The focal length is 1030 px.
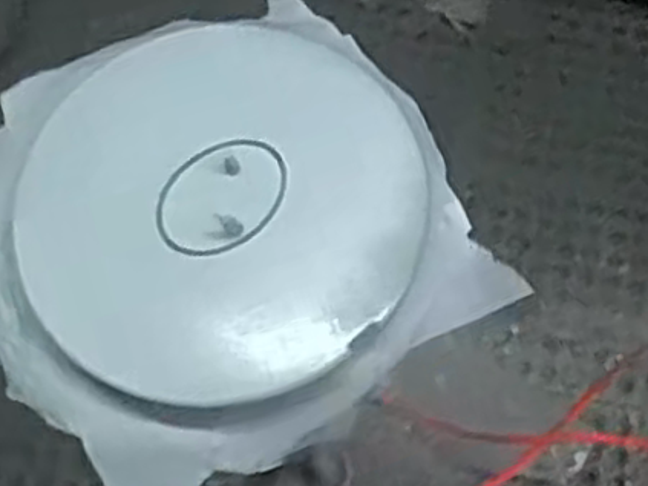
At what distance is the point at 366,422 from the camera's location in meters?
1.364

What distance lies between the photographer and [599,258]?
57.29 inches

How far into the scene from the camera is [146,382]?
0.432 m

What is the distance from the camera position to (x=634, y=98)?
4.844ft

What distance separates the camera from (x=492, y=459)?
1384 mm

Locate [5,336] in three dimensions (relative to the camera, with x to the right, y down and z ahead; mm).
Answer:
(-135, 39, 466)

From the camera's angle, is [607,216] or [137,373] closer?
[137,373]

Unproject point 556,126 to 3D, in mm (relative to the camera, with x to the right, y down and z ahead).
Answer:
(343, -171, 1489)

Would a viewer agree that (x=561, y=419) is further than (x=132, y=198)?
Yes

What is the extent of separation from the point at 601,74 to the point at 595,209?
20.5 cm

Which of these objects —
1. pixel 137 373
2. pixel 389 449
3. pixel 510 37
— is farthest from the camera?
pixel 510 37

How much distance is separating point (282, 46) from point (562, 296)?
106.2 centimetres

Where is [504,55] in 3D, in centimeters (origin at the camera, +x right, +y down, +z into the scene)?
(27.1, -28.1, 152.0)

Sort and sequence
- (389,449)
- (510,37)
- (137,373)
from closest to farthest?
(137,373) → (389,449) → (510,37)

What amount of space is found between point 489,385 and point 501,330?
78 mm

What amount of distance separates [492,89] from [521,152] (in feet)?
0.347

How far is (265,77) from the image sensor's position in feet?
1.529

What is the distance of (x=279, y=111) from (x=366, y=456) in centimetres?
95.5

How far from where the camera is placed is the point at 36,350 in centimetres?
45.6

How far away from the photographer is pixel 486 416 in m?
1.405

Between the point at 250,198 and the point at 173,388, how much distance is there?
85 millimetres

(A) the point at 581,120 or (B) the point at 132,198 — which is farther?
(A) the point at 581,120

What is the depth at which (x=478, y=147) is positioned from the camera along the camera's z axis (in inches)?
58.90
